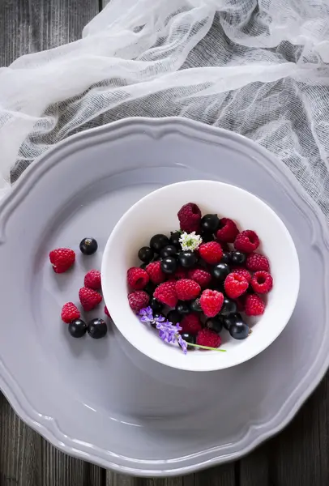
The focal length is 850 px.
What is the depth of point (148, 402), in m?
0.639
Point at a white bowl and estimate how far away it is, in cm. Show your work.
Location: (168, 221)
Edges: (106, 249), (297, 291)
Size in pixels = sqrt((297 - 106)^2 + (291 - 249)^2) = 196 px
Physical size ≈ 14.1 cm
Depth = focal length * physical size / size in pixels = 850 * 14.1 / 196 = 61.1 cm
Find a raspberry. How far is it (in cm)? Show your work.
Location: (190, 217)
Edges: (190, 202), (190, 232)
Size in pixels = 232 - 202 = 30 px
Physical size ≈ 2.1 cm
Depth = focal length * physical size / size in pixels = 850 * 2.1 / 30 = 59.5 cm
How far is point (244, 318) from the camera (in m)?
0.625
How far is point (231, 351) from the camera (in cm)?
60.6
